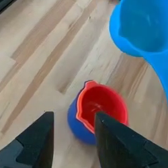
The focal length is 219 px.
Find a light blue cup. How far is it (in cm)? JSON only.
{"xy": [149, 18], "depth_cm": 22.1}
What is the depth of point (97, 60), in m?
0.44
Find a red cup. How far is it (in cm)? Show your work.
Location: (103, 105)
Edge pixels: (68, 125), (120, 95)
Span in pixels = √((120 - 68)² + (125 - 95)²) = 60 px
Actual span ≈ 9.1 cm
Distance from the camera = focal length × actual span / span in pixels = 219 × 9.1 / 60 = 33.2 cm
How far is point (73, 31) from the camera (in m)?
0.46
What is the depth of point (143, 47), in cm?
22.2
